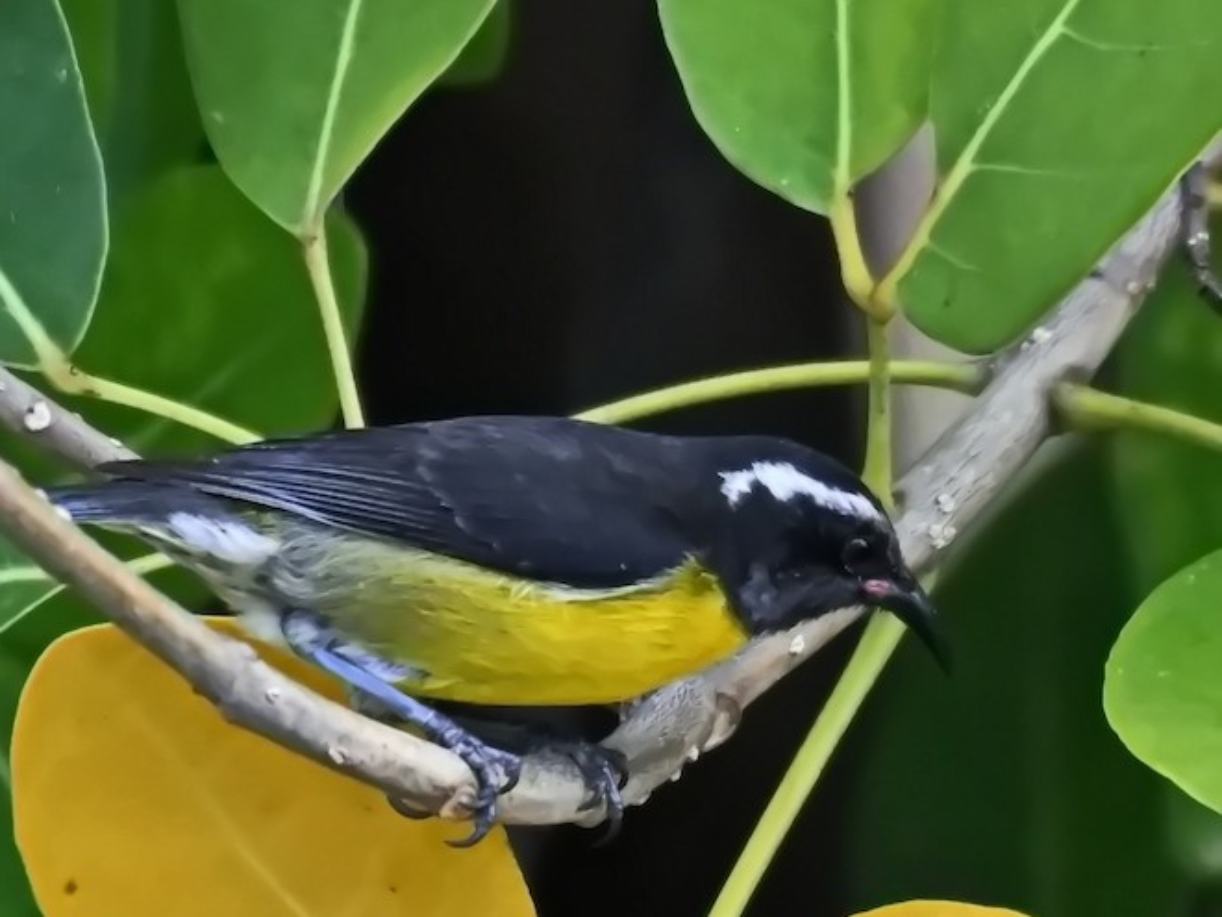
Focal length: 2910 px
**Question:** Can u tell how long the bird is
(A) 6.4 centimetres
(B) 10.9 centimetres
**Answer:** B

